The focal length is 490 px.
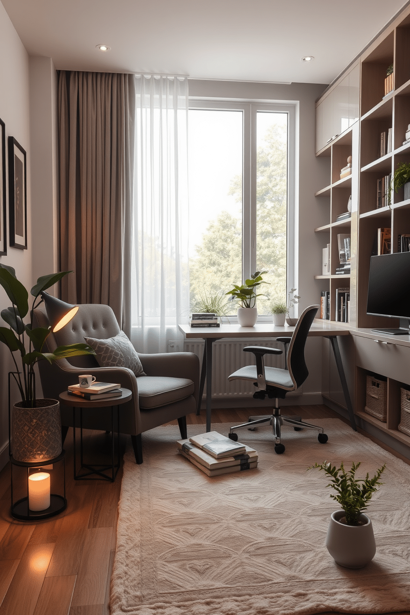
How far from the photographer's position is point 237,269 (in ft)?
14.6

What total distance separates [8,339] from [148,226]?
6.54ft

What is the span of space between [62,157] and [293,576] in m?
3.45

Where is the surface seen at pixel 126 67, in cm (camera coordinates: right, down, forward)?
(-63, -191, 394)

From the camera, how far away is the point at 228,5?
3.01m

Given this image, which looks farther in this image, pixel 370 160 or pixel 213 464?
pixel 370 160

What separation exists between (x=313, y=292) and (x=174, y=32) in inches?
93.3

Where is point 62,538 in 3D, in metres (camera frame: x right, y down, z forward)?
(-0.59, 0.96, 2.04)

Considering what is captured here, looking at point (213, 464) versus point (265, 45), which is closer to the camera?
point (213, 464)

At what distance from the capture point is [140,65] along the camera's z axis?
3.92 meters

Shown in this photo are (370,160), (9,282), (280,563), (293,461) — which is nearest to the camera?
(280,563)

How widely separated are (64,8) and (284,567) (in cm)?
328

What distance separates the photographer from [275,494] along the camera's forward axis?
2425 millimetres

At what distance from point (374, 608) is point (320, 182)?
11.8 ft

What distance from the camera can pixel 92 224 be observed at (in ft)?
13.2

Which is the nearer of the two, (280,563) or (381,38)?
(280,563)

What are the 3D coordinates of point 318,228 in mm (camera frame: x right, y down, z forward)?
(1002, -697, 4359)

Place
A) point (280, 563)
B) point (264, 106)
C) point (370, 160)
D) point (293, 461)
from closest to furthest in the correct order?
1. point (280, 563)
2. point (293, 461)
3. point (370, 160)
4. point (264, 106)

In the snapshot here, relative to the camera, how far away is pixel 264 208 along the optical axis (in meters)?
4.50

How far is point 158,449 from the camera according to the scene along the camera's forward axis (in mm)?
3126

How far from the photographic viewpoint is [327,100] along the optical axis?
4.14 metres

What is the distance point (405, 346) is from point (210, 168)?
2.43m

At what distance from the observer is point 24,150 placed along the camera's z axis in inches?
138
